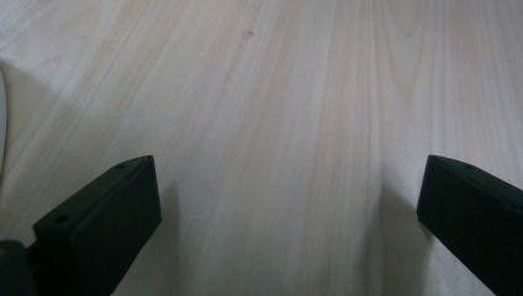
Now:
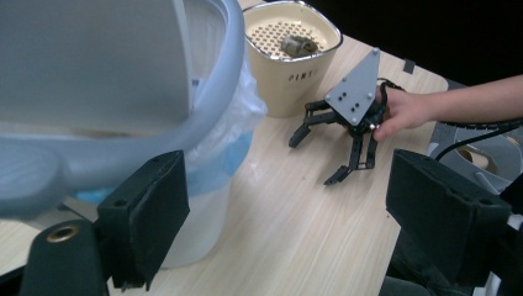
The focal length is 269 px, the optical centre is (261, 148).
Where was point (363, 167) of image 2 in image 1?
out of view
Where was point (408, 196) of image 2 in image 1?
on the gripper
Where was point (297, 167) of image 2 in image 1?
[223, 15]
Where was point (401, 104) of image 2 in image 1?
out of view
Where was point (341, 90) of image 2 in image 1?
out of view
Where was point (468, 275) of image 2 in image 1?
on the gripper
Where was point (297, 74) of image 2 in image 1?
out of view
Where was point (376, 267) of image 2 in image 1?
out of view
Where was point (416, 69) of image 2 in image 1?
out of view
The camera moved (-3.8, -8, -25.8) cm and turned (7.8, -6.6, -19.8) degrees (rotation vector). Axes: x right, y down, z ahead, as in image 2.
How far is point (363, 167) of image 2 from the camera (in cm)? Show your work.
Match in image 1: out of view, so can't triangulate
Depth ≈ 36.6 cm
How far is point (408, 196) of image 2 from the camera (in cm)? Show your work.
Match in image 1: it moves with the camera, so can't triangulate
Depth ≈ 8.5 cm
